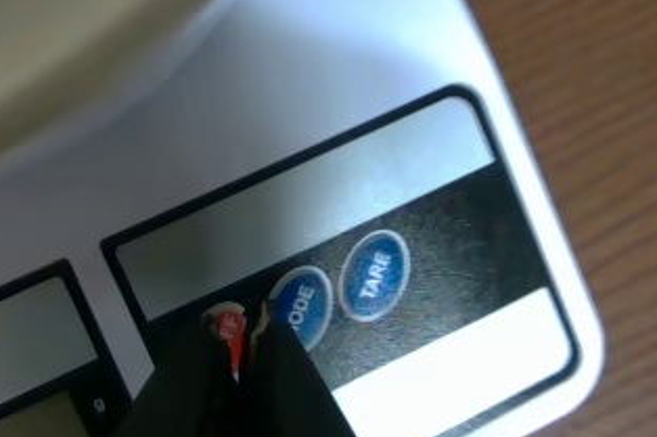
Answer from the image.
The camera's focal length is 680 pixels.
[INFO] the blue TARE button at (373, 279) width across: 0.5 in
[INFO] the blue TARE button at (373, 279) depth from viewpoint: 4.4 in
